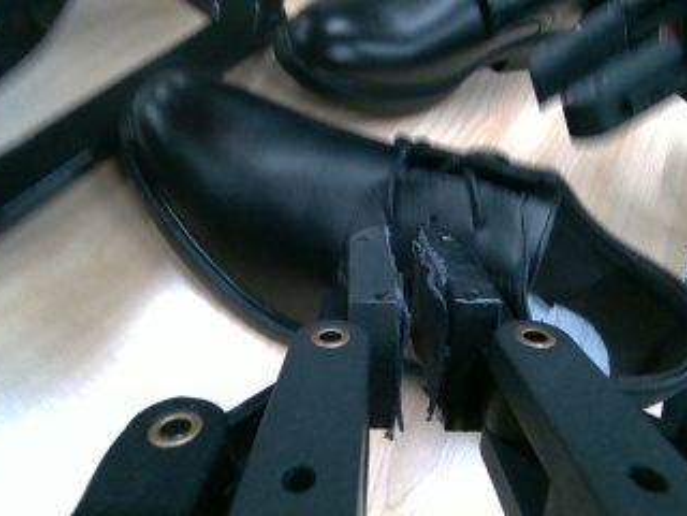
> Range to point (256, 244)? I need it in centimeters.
That's 20.3 centimeters.
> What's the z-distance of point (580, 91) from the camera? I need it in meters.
Maybe 0.167 meters.
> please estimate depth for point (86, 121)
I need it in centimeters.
Roughly 24.1 centimeters.
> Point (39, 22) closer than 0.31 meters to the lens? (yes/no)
yes
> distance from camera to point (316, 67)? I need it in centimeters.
27.2 centimeters.
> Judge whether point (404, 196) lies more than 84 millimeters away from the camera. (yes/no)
yes
